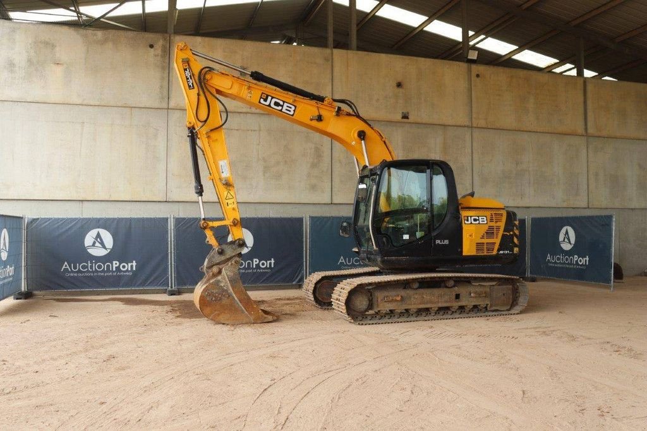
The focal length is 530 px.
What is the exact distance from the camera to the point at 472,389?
5.03 meters

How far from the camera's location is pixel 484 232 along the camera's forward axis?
360 inches

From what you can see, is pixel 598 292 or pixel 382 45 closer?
pixel 598 292

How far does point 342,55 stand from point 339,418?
12.1 meters

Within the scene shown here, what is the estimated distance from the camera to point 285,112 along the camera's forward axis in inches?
356

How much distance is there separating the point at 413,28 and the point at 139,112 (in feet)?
33.3

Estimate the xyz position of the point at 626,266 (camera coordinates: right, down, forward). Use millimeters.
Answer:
(9491, 1593, 16719)

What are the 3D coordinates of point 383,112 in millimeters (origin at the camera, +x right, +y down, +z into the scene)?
(1692, -2897, 14969)

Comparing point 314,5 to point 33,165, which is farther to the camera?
point 314,5

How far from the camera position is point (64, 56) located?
13.1 meters

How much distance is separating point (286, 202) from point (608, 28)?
11.6m

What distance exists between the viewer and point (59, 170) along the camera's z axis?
42.2 feet

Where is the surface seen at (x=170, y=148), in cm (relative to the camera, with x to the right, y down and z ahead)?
(-387, -168, 1347)

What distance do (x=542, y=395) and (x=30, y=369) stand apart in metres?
5.21

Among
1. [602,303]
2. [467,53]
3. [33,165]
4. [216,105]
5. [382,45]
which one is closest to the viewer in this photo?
[216,105]

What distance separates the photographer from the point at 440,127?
15438mm

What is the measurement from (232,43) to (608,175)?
40.0 feet

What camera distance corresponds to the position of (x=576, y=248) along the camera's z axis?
44.8ft

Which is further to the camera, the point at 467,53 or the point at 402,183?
the point at 467,53

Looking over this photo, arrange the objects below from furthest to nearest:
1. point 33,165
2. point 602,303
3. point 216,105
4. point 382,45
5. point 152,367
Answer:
point 382,45 → point 33,165 → point 602,303 → point 216,105 → point 152,367

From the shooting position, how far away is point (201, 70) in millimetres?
8508

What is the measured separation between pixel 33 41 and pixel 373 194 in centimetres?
977

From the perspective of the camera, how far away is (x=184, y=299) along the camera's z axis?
1148 cm
